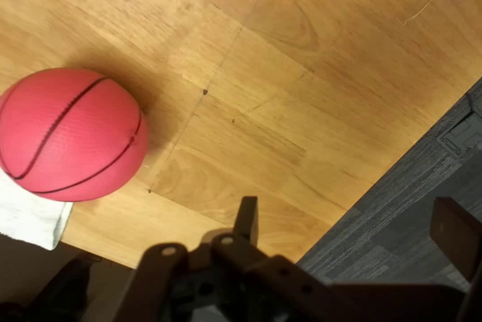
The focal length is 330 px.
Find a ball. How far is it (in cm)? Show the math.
Pixel: (71, 133)
Edges: (72, 69), (72, 201)
Apparent size = 201 - 69 = 132 px
True size ≈ 10.8 cm
Distance from the camera = focal length · true size / apparent size = 330 · 10.8 / 132 = 27.0 cm
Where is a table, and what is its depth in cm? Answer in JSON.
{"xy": [274, 112], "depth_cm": 35.2}
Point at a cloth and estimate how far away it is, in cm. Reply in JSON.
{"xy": [28, 215], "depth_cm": 40.6}
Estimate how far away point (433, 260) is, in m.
1.843
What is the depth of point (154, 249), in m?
0.108
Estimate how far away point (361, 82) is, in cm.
33.7
